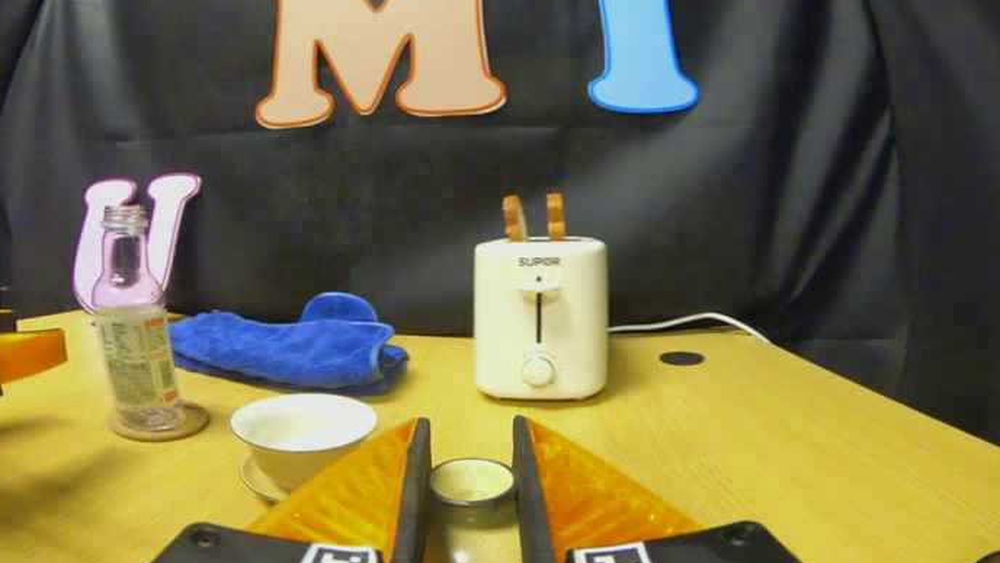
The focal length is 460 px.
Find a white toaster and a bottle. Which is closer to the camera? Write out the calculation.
White toaster: at (538, 301), depth ≈ 40.6 cm
Bottle: at (124, 298), depth ≈ 28.1 cm
Depths: 28.1 < 40.6
Closer to the camera: bottle
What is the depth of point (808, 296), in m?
0.587
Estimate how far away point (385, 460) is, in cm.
11.5
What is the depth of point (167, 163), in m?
0.710
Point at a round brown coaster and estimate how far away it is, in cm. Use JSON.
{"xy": [195, 422], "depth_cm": 31.1}
